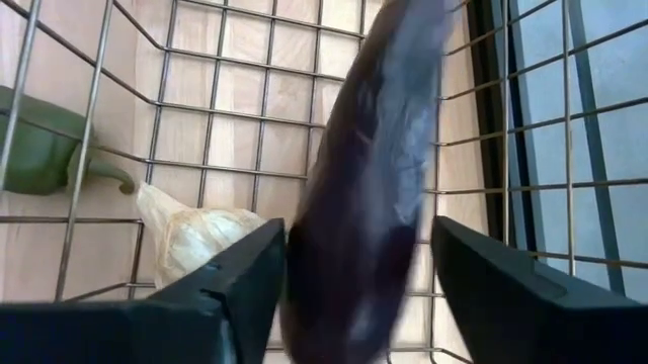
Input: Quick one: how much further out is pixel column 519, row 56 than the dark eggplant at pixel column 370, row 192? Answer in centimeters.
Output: 12.2
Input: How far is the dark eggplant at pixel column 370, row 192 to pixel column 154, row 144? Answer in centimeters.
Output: 12.3
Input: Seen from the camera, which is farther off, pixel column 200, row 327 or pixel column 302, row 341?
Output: pixel column 302, row 341
